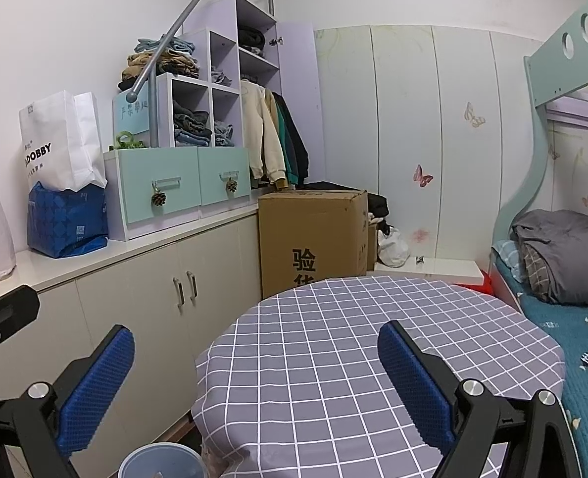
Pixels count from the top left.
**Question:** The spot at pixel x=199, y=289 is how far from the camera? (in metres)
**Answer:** 1.073 meters.

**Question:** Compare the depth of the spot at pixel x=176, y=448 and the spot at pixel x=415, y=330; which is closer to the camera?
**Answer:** The spot at pixel x=415, y=330.

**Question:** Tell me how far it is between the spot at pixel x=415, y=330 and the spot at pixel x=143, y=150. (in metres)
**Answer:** 0.931 meters.

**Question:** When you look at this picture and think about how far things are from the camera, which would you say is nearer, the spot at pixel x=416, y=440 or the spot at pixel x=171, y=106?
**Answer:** The spot at pixel x=416, y=440.

